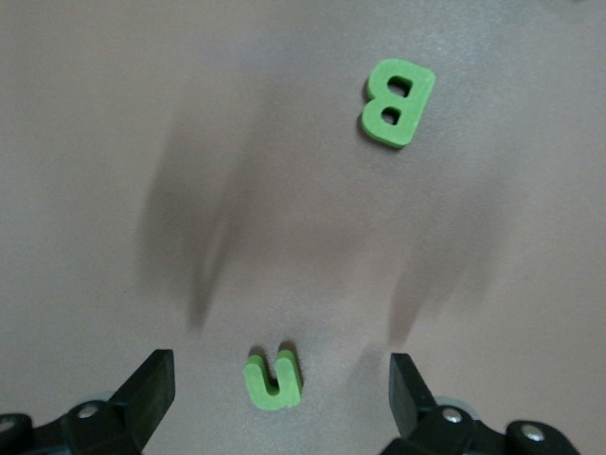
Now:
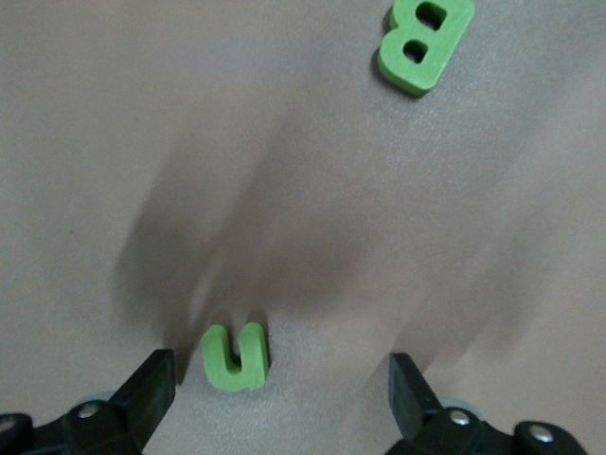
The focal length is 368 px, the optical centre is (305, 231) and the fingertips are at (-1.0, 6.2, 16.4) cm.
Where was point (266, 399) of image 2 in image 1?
[303, 413]
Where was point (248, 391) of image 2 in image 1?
[287, 409]
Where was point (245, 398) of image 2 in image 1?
[285, 415]
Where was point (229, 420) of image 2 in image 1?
[273, 435]
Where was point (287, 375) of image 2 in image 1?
[318, 391]
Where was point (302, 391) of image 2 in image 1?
[332, 403]
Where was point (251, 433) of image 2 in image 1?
[293, 444]
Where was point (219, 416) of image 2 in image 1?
[264, 433]
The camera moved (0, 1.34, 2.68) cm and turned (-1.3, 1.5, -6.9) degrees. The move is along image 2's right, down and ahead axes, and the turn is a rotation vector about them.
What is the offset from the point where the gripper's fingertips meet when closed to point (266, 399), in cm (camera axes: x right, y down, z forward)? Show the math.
Same point in image 1: (303, 413)
Lens distortion: small
Corrected for the turn = (303, 413) rotated by (1.3, -1.5, 6.9) degrees = (272, 401)
Disparity in x = 272 − 266 = 6 px, too small to triangulate
Depth by eye ≈ 14.8 cm
Right of the camera = (x − centre x) × depth / focal length = (266 − 305) × 14.8 / 368 = -1.6 cm
Down from the camera = (y − centre y) × depth / focal length = (399 − 231) × 14.8 / 368 = 6.8 cm
Offset = (right, down, depth) − fingertips = (-1.6, 6.8, 14.8) − (-1.0, 6.2, 16.4) = (-0.6, 0.6, -1.6) cm
If I closed now, would that point be between the fingertips? yes
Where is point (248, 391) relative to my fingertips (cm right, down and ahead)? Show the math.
Same point in image 1: (287, 409)
Lens distortion: small
Corrected for the turn = (287, 409) rotated by (1.3, -1.5, 6.9) degrees = (257, 395)
Disparity in x = 257 − 248 = 9 px, too small to triangulate
Depth by eye ≈ 14.8 cm
Right of the camera = (x − centre x) × depth / focal length = (248 − 305) × 14.8 / 368 = -2.3 cm
Down from the camera = (y − centre y) × depth / focal length = (391 − 231) × 14.8 / 368 = 6.4 cm
Offset = (right, down, depth) − fingertips = (-2.3, 6.4, 14.8) − (-1.0, 6.2, 16.4) = (-1.3, 0.2, -1.6) cm
If I closed now, would that point be between the fingertips? yes
